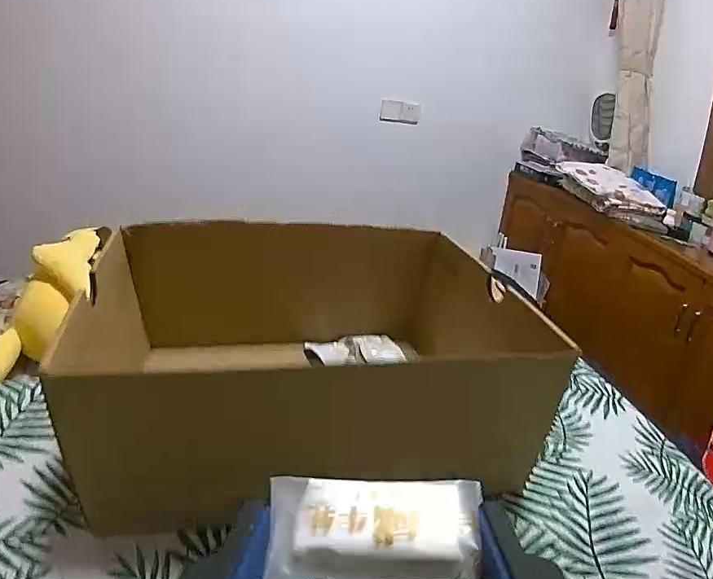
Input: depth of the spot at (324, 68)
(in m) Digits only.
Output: 1.88
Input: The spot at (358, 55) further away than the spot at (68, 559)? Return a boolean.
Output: True
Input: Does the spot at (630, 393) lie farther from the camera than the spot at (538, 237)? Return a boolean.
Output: False
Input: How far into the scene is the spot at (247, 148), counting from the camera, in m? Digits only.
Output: 1.93
